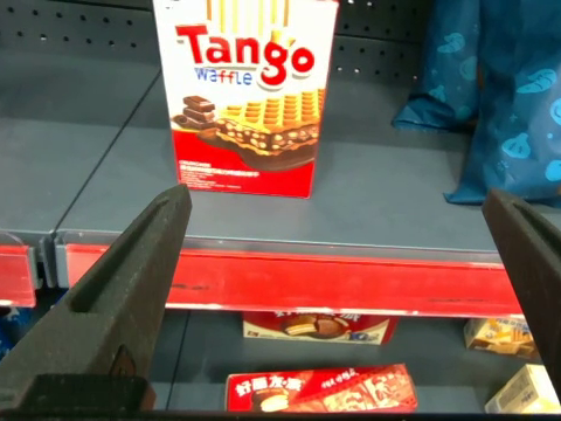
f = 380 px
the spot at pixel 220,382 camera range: 64.9 centimetres
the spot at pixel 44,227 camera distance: 27.6 centimetres
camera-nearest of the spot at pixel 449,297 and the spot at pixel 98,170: the spot at pixel 449,297
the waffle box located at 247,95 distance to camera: 26.6 centimetres
